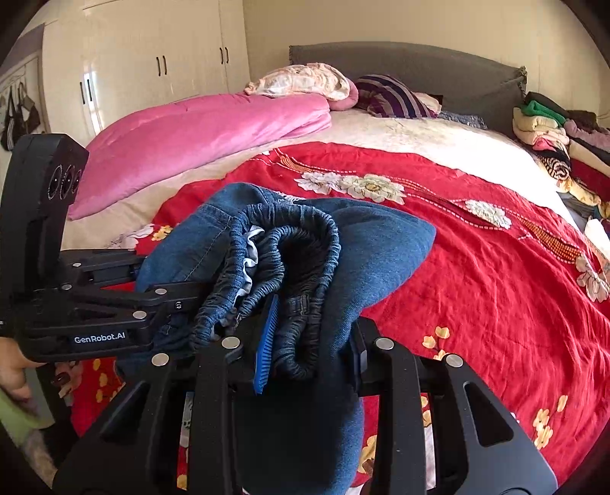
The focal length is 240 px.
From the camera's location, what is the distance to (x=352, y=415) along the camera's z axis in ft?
0.251

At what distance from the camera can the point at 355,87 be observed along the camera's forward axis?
1.245 metres

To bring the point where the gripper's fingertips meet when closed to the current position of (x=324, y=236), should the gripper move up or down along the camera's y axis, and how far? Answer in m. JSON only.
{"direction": "up", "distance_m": 0.040}

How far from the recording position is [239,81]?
2.271m

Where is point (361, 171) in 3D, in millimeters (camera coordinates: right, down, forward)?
(118, -149, 468)

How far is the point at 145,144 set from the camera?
1.753ft

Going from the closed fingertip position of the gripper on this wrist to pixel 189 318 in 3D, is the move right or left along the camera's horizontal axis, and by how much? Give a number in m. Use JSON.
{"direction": "left", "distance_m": 0.069}

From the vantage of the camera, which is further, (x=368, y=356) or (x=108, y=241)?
(x=108, y=241)

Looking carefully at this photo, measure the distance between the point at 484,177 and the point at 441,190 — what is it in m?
0.216

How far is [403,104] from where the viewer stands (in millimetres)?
1130

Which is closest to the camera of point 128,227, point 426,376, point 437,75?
point 426,376

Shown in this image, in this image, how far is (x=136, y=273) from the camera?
0.144 meters

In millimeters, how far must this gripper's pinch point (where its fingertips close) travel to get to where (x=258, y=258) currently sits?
39

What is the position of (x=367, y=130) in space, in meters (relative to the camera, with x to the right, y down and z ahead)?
(0.255, -0.459, 0.859)

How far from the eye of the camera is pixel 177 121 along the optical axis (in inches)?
23.44

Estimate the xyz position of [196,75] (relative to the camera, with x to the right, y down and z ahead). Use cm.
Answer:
(-112.8, -173.1, 178.2)

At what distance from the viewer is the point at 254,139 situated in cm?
70.0

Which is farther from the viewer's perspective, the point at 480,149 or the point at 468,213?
the point at 480,149

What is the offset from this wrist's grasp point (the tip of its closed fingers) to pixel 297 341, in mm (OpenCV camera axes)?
(-4, 10, -27)

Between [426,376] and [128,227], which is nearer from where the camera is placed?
[426,376]

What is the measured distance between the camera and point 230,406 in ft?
0.163

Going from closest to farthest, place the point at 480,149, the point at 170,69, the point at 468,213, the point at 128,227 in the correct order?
1. the point at 468,213
2. the point at 128,227
3. the point at 480,149
4. the point at 170,69

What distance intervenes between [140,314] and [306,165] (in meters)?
0.470

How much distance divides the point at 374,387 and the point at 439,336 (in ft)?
0.529

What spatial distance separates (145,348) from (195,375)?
0.122 ft

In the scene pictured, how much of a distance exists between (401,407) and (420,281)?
0.694 feet

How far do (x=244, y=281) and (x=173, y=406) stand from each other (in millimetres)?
70
